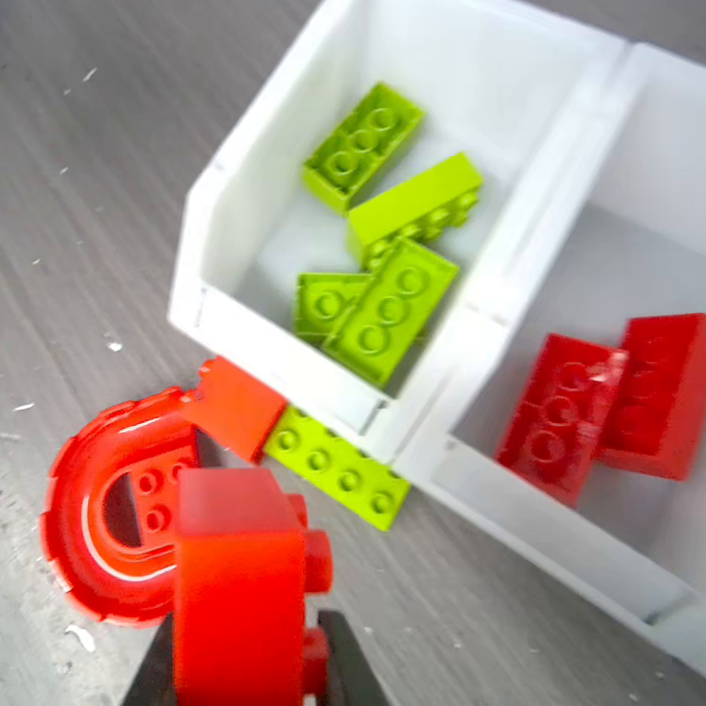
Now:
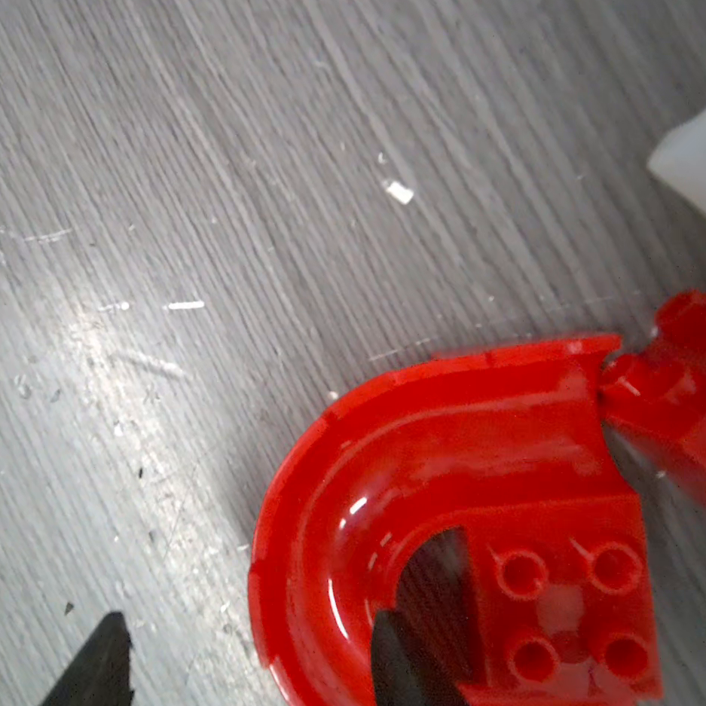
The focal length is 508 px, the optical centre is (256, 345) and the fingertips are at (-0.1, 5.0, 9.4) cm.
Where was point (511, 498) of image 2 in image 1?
[148, 456]
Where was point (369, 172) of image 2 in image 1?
[102, 340]
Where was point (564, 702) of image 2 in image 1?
[171, 542]
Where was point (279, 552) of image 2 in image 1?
[56, 506]
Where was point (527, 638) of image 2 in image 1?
[149, 511]
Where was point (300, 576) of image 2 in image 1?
[66, 514]
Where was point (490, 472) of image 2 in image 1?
[142, 448]
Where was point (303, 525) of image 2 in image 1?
[66, 490]
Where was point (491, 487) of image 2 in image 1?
[142, 453]
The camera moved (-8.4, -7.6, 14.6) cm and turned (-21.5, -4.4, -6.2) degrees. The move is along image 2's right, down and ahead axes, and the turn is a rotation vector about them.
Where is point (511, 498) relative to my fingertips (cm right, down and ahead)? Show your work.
In image 1: (148, 456)
Lens distortion: small
Without the rotation = (148, 456) rotated by (21.5, 4.4, 6.2) degrees = (188, 253)
Disparity in x = 188 − 511 = -323 px
Pixels from centre = 188 − 256 = -68 px
Depth = (focal length × move right − pixels from centre × move ahead) ÷ disparity = (508 × (-8.4) − (-68) × 14.6) ÷ (-323) = (-4267.2 − (-992.8)) ÷ (-323) = -3274.4 ÷ (-323) = 10.1 cm
Right of the camera ≈ 5.1 cm
Down from the camera ≈ 2.9 cm
From the fingertips = (right, down, depth) − fingertips = (5.1, 2.9, 10.1) − (-0.1, 5.0, 9.4) = (5.2, -2.1, 0.7) cm
Would the fingertips close on that exact spot? no
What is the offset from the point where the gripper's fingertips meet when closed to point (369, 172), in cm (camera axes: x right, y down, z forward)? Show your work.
In image 1: (102, 340)
Lens distortion: small
Without the rotation = (102, 340) rotated by (21.5, 4.4, 6.2) degrees = (145, 125)
Disparity in x = 145 − 369 = -224 px
Pixels from centre = 145 − 256 = -111 px
Depth = (focal length × move right − pixels from centre × move ahead) ÷ disparity = (508 × (-8.4) − (-111) × 14.6) ÷ (-224) = (-4267.2 − (-1620.6)) ÷ (-224) = -2646.6 ÷ (-224) = 11.8 cm
Right of the camera ≈ 2.6 cm
Down from the camera ≈ -3.8 cm
From the fingertips = (right, down, depth) − fingertips = (2.6, -3.8, 11.8) − (-0.1, 5.0, 9.4) = (2.7, -8.8, 2.4) cm
Would the fingertips close on that exact spot? no
